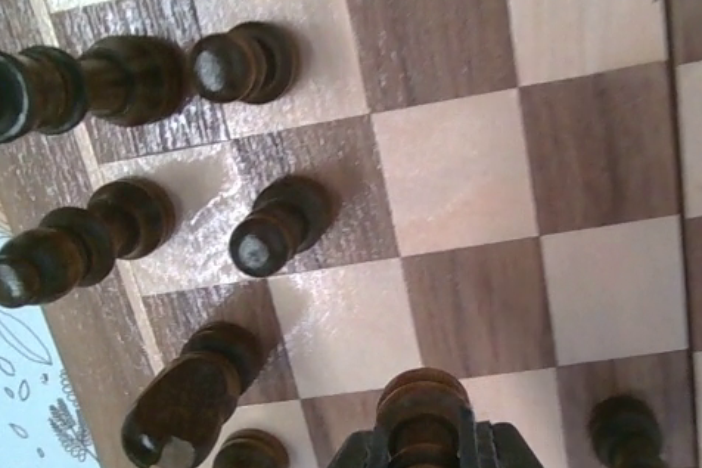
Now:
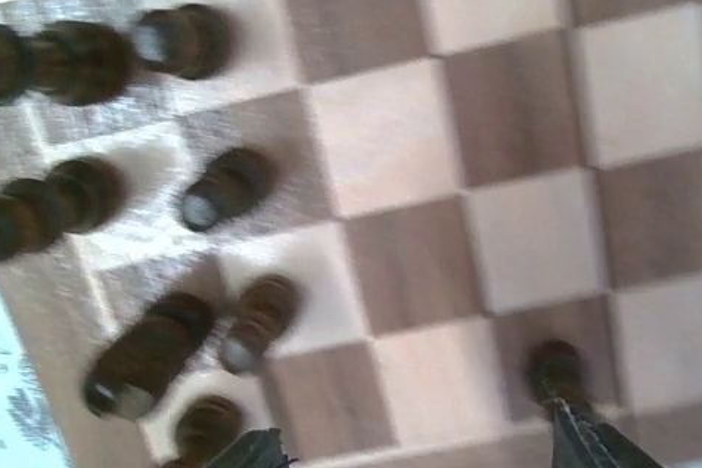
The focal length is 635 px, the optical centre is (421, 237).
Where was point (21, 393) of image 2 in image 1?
[61, 404]
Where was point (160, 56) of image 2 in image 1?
[216, 85]
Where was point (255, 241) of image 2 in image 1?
[310, 274]
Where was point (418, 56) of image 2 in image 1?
[497, 86]
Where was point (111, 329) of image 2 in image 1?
[154, 357]
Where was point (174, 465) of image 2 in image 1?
out of view
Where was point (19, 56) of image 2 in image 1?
[68, 82]
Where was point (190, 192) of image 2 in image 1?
[243, 230]
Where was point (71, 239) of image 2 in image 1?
[117, 264]
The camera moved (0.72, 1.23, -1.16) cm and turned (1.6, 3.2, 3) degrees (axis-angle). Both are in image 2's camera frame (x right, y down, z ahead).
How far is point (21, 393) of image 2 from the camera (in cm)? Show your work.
Same point in image 1: (61, 404)
Lens distortion: small
With the camera's turn undone = (61, 404) rotated by (-1.6, -3.2, -3) degrees = (20, 450)
Shift in y = 450 - 393 = 57 px
Pixels from centre = 450 - 237 = 213 px
Depth = (focal length * move down - pixels from centre * move ahead) / shift = (635 * 1.23 - 213 * (-1.16)) / 57 = (781.05 - (-247.08)) / 57 = 1028.13 / 57 = 18.0 cm
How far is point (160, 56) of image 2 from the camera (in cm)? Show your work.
Same point in image 1: (216, 85)
Lens distortion: small
With the camera's turn undone = (216, 85) rotated by (-1.6, -3.2, -3) degrees = (170, 113)
Shift in y = 113 - 56 = 57 px
Pixels from centre = 113 - 237 = -124 px
Depth = (focal length * move down - pixels from centre * move ahead) / shift = (635 * 1.23 - (-124) * (-1.16)) / 57 = (781.05 - 143.84) / 57 = 637.21 / 57 = 11.2 cm
